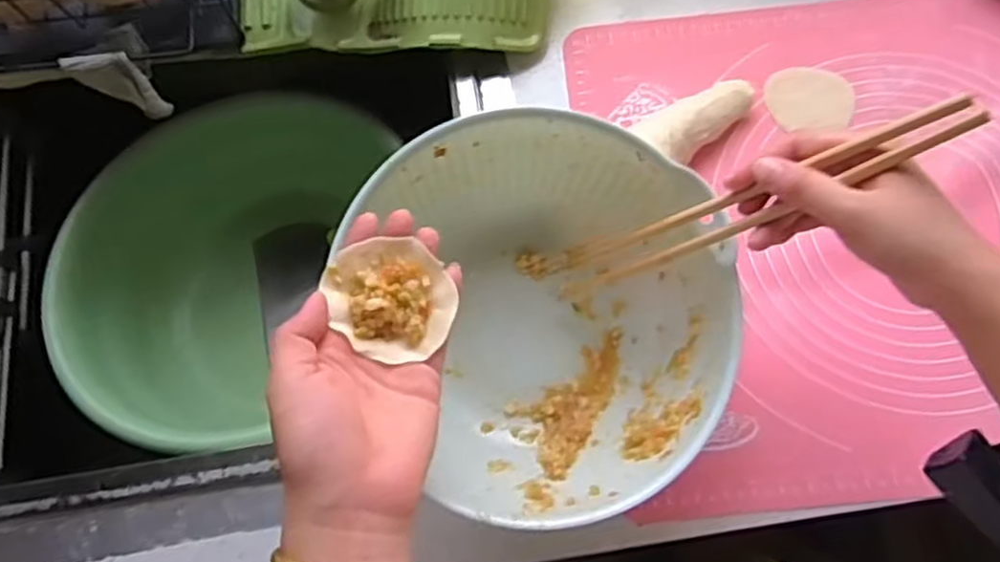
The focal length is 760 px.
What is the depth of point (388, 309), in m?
0.401
